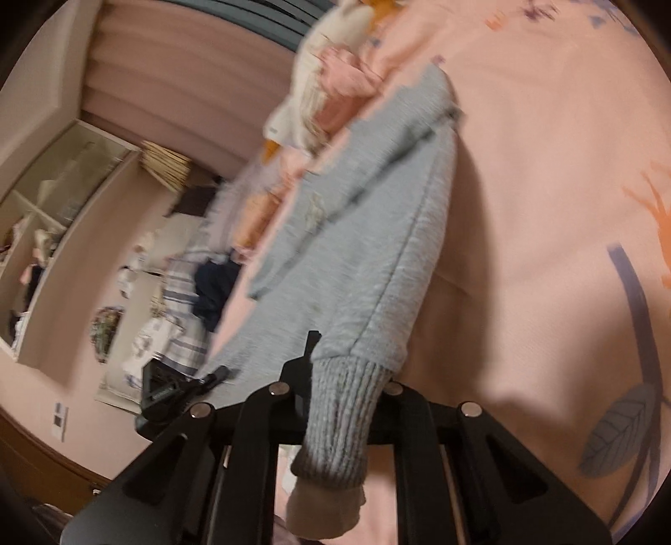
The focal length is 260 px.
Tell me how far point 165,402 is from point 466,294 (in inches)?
14.94

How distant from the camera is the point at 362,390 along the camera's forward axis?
0.073m

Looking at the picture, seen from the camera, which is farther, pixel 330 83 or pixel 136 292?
pixel 136 292

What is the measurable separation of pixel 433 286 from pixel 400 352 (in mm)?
83

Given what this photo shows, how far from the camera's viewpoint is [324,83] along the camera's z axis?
0.412 meters

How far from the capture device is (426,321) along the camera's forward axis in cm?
14.8

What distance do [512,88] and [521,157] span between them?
9.1 centimetres

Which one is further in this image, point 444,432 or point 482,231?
point 482,231

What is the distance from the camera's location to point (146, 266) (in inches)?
47.69

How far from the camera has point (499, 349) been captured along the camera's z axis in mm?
100

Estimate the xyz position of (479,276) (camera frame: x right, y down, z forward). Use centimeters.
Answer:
(7.9, 0.1, 12.8)

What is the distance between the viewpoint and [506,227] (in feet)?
0.399

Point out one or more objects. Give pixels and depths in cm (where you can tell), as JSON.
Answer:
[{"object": "cream inner cuff", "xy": [323, 512]}, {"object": "bedspread", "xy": [545, 168], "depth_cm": 10.5}]

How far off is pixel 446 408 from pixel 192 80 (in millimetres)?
1825

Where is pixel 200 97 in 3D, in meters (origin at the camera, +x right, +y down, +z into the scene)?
(-0.849, -1.103, 1.153)

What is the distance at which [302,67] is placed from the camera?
0.460 metres

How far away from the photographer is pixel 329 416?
0.226 ft

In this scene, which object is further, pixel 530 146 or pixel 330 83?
pixel 330 83
